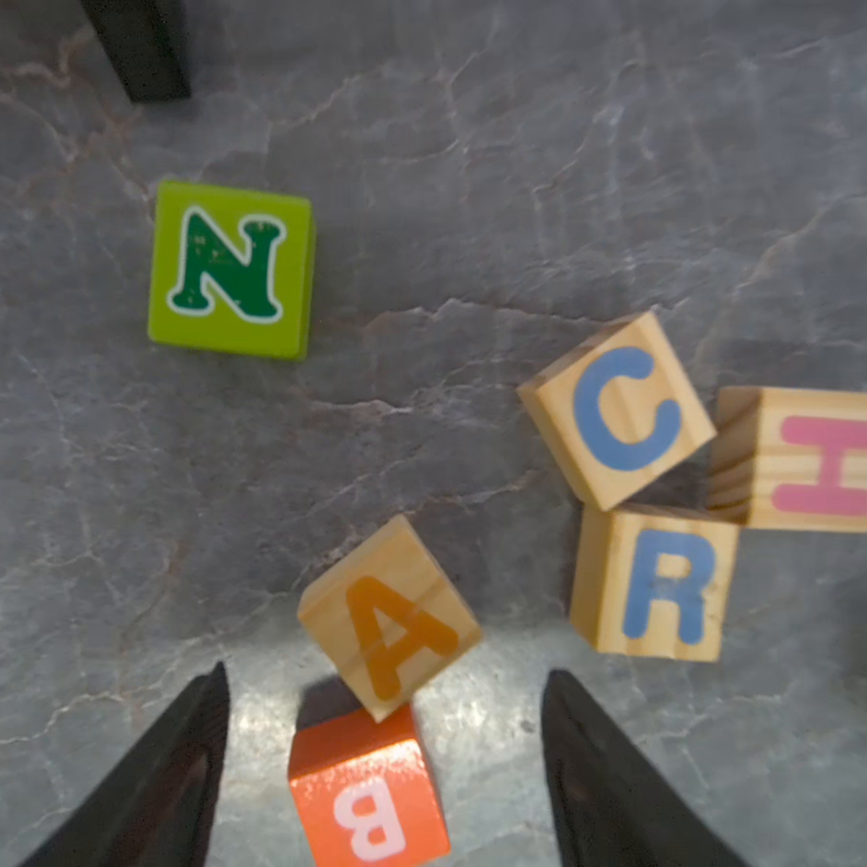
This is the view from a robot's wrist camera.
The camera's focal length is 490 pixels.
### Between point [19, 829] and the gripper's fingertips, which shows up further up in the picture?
the gripper's fingertips

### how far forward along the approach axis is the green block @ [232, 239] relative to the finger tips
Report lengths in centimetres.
3.5

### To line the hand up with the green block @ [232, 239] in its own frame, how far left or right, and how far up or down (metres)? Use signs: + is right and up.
-0.026, 0.076

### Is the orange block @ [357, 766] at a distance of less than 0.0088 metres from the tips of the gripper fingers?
no

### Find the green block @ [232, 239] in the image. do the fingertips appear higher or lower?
lower

